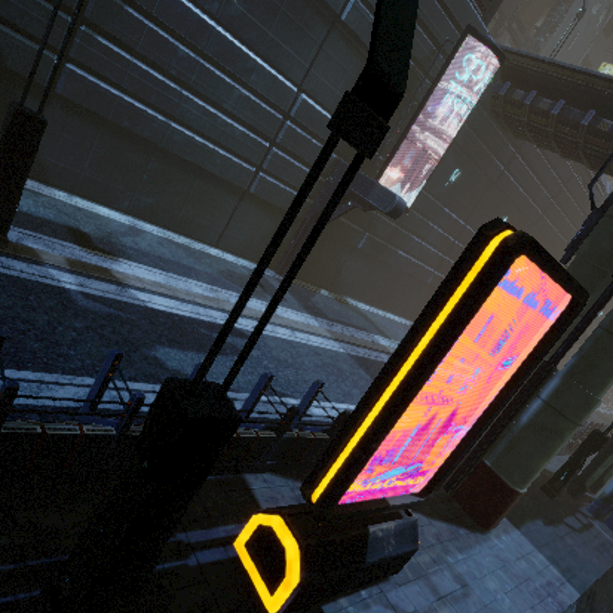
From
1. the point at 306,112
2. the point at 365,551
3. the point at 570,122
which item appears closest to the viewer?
the point at 365,551

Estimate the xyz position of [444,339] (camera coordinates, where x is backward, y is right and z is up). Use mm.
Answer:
(-4333, 1308, -315)

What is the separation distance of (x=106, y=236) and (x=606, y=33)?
5101 cm

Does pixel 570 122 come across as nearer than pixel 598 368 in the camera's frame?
No

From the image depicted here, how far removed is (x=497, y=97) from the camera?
2010 cm

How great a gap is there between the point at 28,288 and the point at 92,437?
4.56 m

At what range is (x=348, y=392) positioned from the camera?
12.2 m

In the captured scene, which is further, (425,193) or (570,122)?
(425,193)

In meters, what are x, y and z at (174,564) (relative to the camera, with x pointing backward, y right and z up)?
(-5.19, -1.44, -2.86)

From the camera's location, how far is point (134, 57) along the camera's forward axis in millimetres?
13598

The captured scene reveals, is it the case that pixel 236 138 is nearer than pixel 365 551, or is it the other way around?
pixel 365 551

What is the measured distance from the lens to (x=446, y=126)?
20.0m

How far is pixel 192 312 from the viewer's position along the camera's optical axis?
11.6 m

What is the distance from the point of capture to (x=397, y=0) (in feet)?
10.1

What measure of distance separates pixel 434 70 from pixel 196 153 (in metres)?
9.54

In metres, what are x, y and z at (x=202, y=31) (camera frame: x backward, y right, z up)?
(-13.87, -2.66, 7.26)

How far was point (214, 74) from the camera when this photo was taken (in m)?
14.6

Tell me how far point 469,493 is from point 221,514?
5737 mm

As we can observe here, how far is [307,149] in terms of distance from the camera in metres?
17.3

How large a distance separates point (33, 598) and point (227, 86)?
1390 cm

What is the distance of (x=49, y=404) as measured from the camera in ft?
21.4

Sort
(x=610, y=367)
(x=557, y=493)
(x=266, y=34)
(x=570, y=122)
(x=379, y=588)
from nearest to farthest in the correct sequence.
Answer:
(x=379, y=588), (x=610, y=367), (x=557, y=493), (x=266, y=34), (x=570, y=122)

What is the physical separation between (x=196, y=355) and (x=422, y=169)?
15.0m
